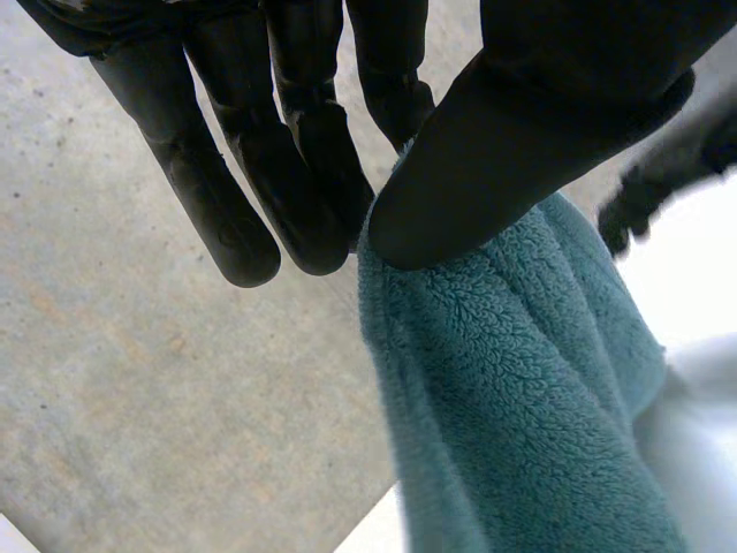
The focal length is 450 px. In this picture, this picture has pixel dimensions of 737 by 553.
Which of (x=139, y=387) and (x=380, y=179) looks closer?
(x=139, y=387)

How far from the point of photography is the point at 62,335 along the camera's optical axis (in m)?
0.678

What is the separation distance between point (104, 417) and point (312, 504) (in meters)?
0.346

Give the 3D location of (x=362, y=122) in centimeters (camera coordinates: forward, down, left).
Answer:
(82.8, -28.9, 1.4)

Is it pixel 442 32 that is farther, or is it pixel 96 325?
pixel 442 32

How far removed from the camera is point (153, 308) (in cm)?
71.0

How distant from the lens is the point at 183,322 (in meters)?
0.717

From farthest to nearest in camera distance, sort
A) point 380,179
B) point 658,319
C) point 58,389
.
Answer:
1. point 380,179
2. point 58,389
3. point 658,319

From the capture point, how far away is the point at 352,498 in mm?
733

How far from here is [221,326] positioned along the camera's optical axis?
728 mm

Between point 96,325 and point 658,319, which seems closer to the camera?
point 658,319

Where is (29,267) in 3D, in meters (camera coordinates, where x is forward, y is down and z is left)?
(0.680, -0.019, 0.517)

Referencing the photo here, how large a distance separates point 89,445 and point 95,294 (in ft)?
0.740

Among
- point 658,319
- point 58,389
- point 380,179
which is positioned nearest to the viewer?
point 658,319

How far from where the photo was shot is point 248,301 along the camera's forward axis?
742 millimetres

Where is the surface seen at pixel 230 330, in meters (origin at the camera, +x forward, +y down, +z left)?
(0.730, 0.080, 0.224)

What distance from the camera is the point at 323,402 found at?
0.744 m

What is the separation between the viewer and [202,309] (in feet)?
2.379

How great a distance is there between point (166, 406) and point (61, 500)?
0.187m

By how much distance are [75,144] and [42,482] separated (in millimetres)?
514

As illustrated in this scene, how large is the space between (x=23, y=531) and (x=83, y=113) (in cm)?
63.3

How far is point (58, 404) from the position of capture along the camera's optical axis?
0.664m

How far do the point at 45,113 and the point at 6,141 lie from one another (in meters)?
0.071
